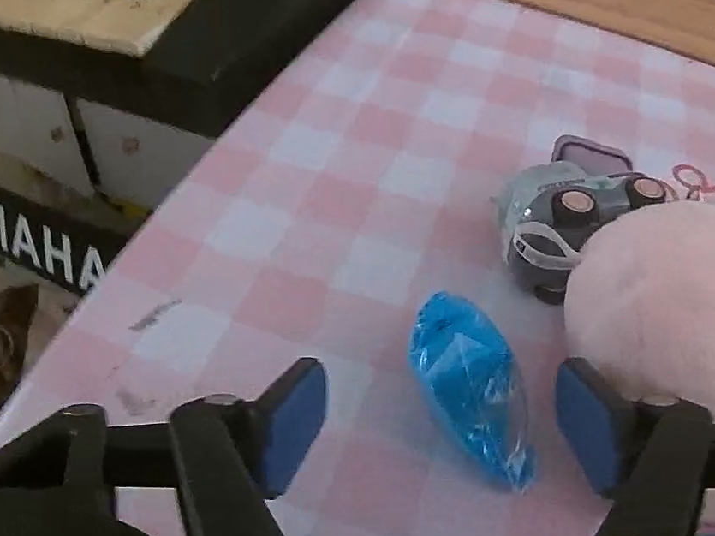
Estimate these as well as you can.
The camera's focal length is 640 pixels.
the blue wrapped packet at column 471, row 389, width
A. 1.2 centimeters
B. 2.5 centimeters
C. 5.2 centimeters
B. 2.5 centimeters
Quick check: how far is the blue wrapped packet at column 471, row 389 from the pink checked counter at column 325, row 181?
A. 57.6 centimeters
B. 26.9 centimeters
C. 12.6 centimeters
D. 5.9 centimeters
C. 12.6 centimeters
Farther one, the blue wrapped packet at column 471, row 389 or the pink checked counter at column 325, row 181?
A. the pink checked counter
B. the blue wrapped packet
A. the pink checked counter
